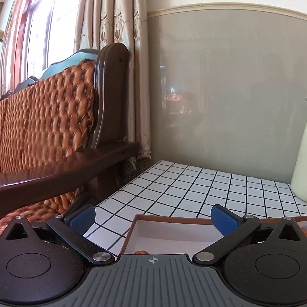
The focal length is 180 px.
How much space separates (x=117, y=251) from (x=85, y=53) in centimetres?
64.3

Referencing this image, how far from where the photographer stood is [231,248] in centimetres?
6.2

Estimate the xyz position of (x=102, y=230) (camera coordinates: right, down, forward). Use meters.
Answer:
(-0.087, 0.129, 0.270)

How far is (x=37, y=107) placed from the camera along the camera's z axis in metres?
0.64

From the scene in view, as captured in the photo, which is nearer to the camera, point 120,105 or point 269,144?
point 269,144

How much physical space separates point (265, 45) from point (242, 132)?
0.29 meters

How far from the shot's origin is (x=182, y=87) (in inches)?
21.41

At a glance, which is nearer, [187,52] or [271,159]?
[271,159]

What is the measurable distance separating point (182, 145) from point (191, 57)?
29.8 cm

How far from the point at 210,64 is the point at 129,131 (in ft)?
1.15

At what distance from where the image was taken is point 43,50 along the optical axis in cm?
98.2

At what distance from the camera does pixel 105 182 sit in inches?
19.36

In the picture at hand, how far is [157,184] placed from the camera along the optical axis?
439 millimetres

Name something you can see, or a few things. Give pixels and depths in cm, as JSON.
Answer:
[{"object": "wooden sofa", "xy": [42, 118], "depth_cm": 59.7}]

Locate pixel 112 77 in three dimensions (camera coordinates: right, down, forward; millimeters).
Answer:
(-123, -230, 488)

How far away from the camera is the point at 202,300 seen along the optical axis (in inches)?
1.44

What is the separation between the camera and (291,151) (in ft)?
1.37
